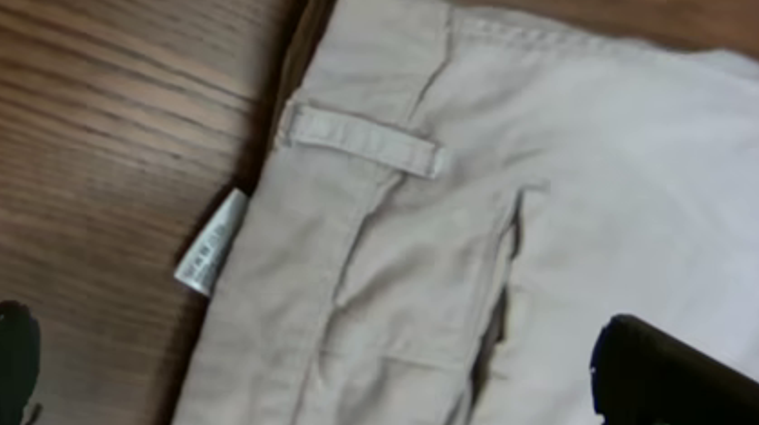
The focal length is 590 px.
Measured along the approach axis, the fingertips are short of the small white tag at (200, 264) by 0.087 meters.
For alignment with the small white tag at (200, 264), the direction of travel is left.
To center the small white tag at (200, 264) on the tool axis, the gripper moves 0.040 meters left and 0.056 meters down.
